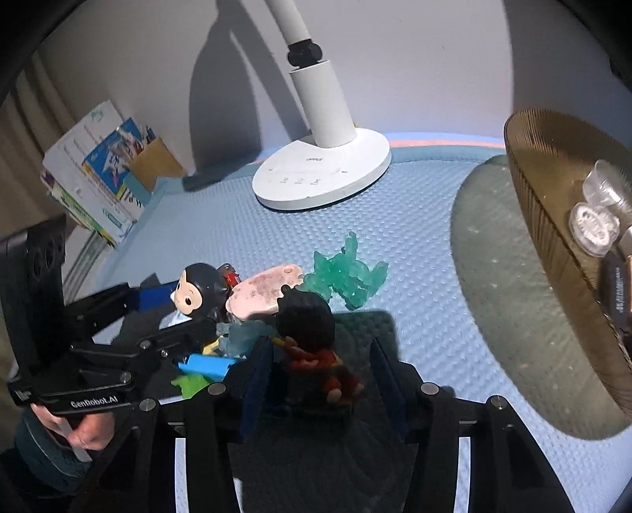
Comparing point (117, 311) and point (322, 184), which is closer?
point (117, 311)

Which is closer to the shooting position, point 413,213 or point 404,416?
point 404,416

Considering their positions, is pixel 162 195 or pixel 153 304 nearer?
pixel 153 304

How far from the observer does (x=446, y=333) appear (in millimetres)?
120

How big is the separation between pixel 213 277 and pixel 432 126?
0.310 meters

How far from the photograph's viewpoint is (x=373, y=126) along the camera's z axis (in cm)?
27.8

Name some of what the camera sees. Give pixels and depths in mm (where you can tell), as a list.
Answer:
- amber dish (553, 221)
- red-clad dark-haired figurine (312, 339): 122 mm

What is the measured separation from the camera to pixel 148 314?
0.216 meters

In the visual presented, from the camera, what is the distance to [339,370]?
0.117m

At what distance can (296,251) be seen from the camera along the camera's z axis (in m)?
0.191

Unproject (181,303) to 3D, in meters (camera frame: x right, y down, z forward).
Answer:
(-0.093, 0.019, 0.147)

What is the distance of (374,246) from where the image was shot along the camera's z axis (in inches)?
6.72

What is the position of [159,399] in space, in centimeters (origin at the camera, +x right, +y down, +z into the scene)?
(-13.2, 10.3, 15.2)

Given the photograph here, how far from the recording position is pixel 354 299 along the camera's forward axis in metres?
0.146

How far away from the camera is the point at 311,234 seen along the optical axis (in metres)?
0.199

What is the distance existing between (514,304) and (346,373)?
0.362 feet

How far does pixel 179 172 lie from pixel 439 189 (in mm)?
501

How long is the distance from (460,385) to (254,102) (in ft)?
1.352
